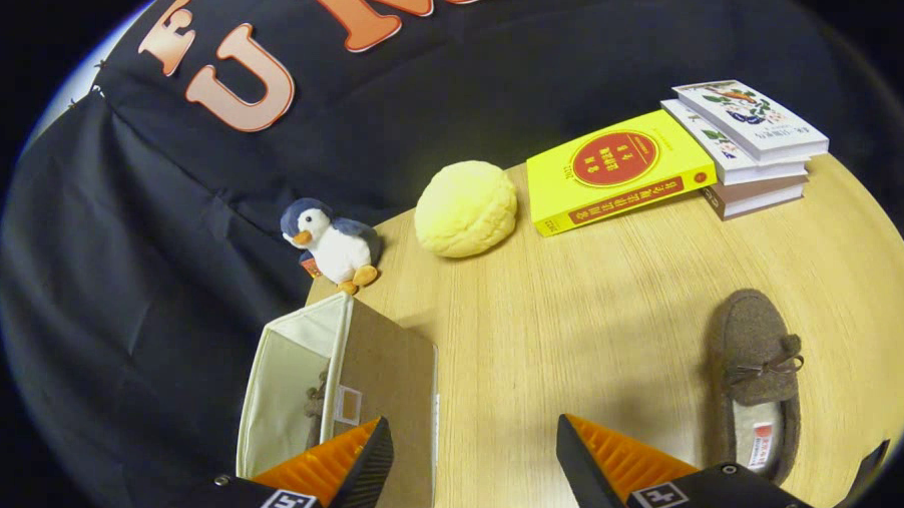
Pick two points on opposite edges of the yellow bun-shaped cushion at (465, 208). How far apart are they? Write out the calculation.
Physical span ≈ 14.2 cm
Edges: (416, 208), (515, 208)
Apparent span = 515 − 416 = 99 px
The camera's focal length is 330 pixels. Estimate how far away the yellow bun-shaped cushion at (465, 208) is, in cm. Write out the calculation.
Depth = focal length × physical span / apparent span = 330 × 14.2 / 99 = 47.3 cm
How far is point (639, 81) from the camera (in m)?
0.430
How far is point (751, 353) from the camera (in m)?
0.194
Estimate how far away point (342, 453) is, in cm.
10.4
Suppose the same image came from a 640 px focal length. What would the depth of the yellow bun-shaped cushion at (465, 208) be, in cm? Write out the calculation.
Depth = focal length × physical span / apparent span = 640 × 14.2 / 99 = 91.8 cm
